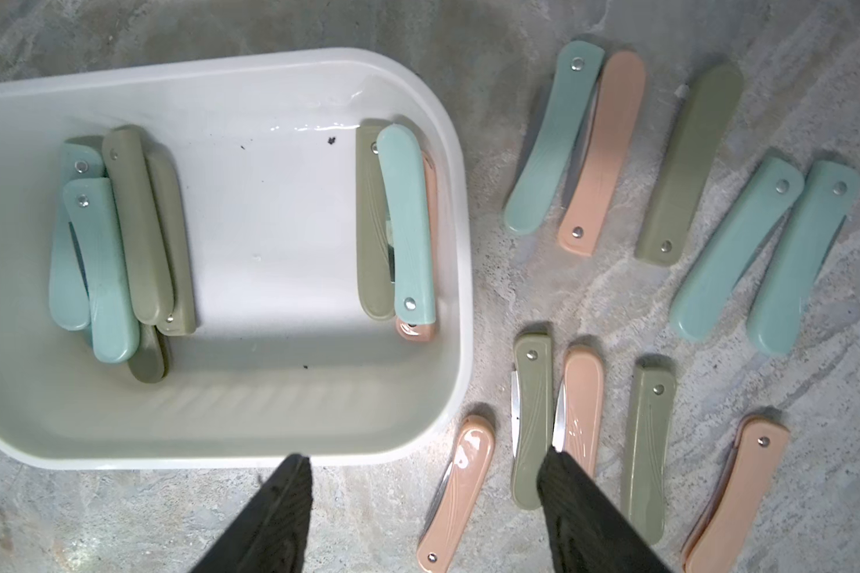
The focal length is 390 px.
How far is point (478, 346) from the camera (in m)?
0.23
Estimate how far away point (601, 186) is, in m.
0.21
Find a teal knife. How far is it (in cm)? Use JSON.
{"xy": [775, 186], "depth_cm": 20.3}
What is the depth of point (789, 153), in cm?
20.7
